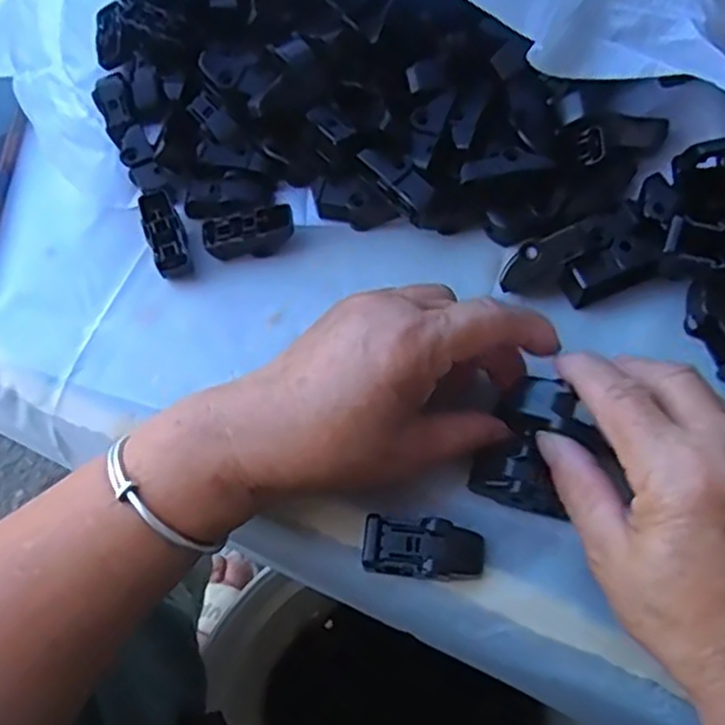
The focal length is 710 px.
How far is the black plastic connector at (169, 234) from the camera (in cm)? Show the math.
Edges: (149, 192), (181, 278)
Actual size ~ 4.7 cm
Apparent size = sqrt((181 - 149)**2 + (278 - 192)**2) = 92 px
Depth = focal length * actual size / apparent size = 710 * 4.7 / 92 = 36.3 cm
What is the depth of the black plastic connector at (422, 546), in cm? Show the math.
Edges: (362, 544), (484, 551)
Actual size ~ 5.1 cm
Apparent size = sqrt((484 - 362)**2 + (551 - 544)**2) = 122 px
Depth = focal length * actual size / apparent size = 710 * 5.1 / 122 = 29.7 cm
